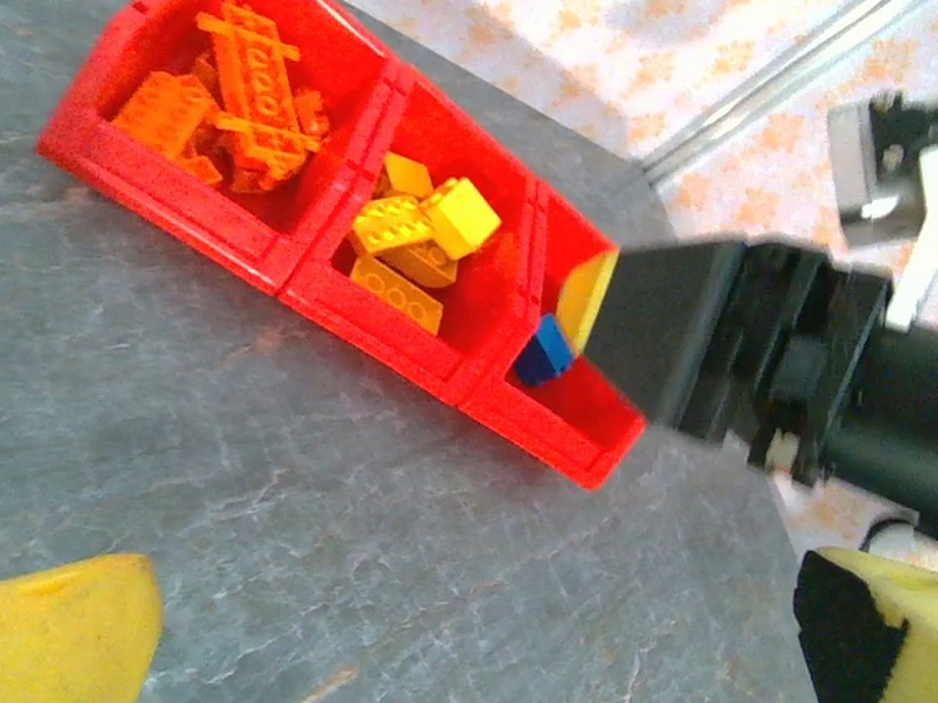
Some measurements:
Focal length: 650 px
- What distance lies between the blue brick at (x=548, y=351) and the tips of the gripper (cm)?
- 36.6 cm
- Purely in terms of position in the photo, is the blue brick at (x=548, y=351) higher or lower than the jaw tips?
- higher
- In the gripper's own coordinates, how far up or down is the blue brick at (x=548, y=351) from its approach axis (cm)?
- down by 13.1 cm
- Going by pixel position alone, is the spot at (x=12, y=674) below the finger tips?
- yes
